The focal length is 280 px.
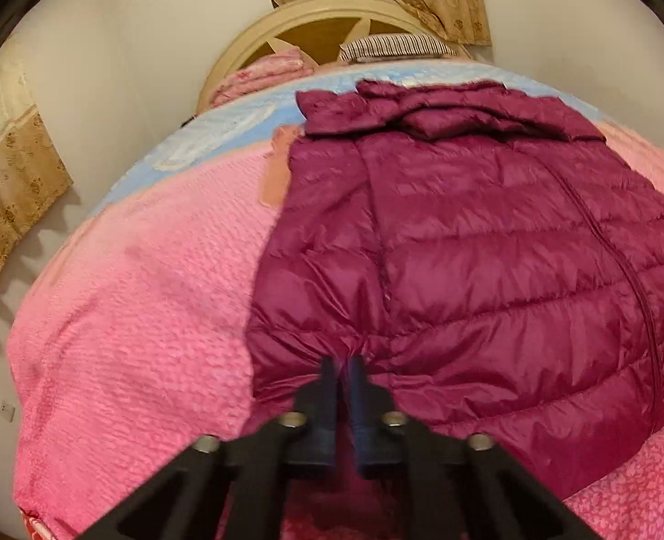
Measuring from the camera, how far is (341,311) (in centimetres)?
13.1

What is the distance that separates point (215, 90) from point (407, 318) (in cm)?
163.1

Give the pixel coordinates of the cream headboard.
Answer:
(327, 27)

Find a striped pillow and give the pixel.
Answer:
(394, 45)

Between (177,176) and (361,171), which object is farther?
(177,176)

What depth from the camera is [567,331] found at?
89 mm

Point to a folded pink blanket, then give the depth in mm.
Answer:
(263,72), 1162 mm

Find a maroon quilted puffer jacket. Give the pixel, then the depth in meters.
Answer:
(472, 231), 0.144 meters

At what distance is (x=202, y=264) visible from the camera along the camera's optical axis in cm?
20.2

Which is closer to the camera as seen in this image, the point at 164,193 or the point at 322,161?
the point at 322,161

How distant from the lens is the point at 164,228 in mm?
272

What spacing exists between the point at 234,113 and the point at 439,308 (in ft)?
2.971

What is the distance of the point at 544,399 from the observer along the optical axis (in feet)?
0.263

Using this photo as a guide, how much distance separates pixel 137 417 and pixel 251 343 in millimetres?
99

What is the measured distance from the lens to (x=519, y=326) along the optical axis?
0.326 ft

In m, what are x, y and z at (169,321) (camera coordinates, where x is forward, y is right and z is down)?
(0.169, -0.113, 0.033)

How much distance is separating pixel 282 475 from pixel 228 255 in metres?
0.172

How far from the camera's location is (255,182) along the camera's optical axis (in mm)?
288

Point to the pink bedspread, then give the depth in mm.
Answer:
[131,319], 180 mm

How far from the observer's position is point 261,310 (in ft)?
0.470

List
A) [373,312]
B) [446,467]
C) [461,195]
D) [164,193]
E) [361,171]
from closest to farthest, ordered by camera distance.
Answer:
[446,467] < [373,312] < [461,195] < [361,171] < [164,193]

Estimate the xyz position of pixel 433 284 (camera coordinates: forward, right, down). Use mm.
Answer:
(126, 48, 6)
